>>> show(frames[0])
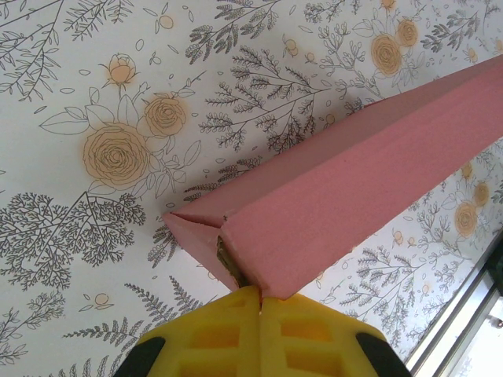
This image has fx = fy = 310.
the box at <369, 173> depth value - 11.0 centimetres.
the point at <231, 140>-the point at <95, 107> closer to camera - The point at <95, 107>.
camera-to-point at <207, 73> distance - 22.1 centimetres.
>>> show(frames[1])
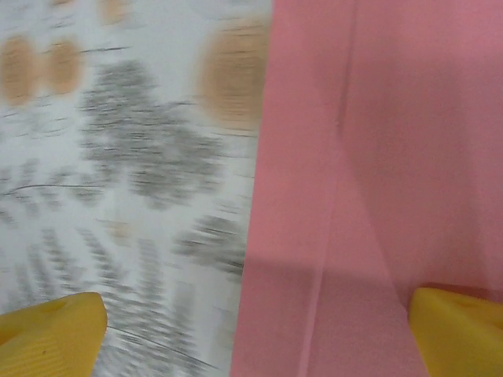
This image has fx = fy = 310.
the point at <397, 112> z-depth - 9.1 centimetres.
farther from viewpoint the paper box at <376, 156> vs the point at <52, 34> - The point at <52, 34>.
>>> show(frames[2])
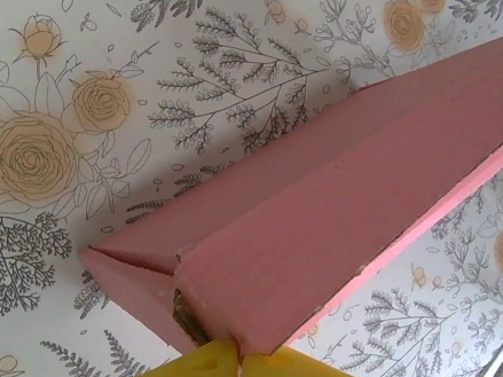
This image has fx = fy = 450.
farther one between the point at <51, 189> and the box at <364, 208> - The point at <51, 189>.
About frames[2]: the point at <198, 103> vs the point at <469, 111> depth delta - 9.8 centimetres.
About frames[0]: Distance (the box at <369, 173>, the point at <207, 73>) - 15.4 centimetres.
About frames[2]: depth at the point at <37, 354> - 19.3 centimetres.
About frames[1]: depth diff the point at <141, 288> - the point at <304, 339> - 3.6 centimetres.
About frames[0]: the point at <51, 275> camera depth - 18.0 centimetres.
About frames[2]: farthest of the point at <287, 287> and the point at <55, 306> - The point at <55, 306>.
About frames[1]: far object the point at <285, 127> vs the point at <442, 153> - The point at <285, 127>.
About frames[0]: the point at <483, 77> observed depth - 14.2 centimetres.
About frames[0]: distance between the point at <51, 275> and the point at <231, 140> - 14.4 centimetres.
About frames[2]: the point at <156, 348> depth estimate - 22.1 centimetres.
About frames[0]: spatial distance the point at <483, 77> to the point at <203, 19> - 17.9 centimetres.
